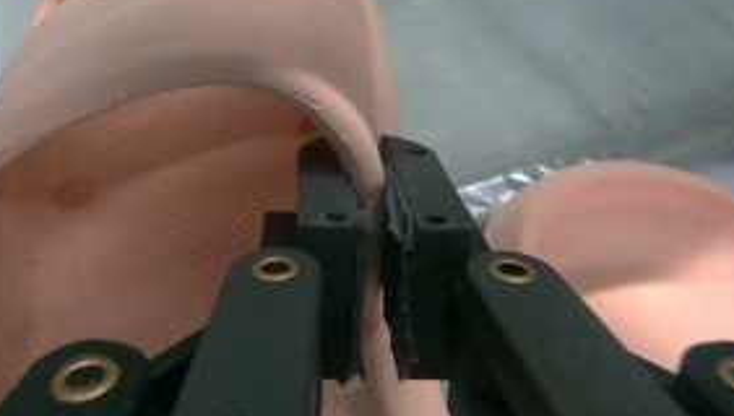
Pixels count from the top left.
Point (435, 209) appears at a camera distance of 87 mm.
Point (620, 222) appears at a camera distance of 174 mm.
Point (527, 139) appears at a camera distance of 230 mm.
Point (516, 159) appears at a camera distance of 222 mm.
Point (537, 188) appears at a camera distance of 168 mm.
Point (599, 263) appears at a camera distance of 173 mm.
